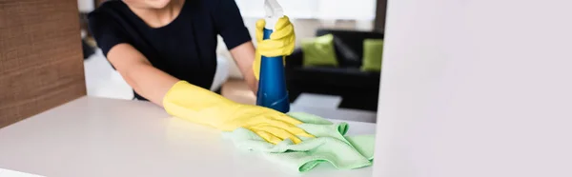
The green cleaning cloth has a depth from the camera of 145.2 cm.
The distance from the camera to point [260, 127] is 158.3 cm.
The Euclidean distance from the green cleaning cloth at [312, 147] to point [491, 138] measures 44.5 cm.
Point [491, 138] sits 114.9 cm from the camera.
The camera sees point [524, 136] at a depth of 112.3 cm.
From the viewpoint of this photo, point [426, 74] is 117.0 cm away.
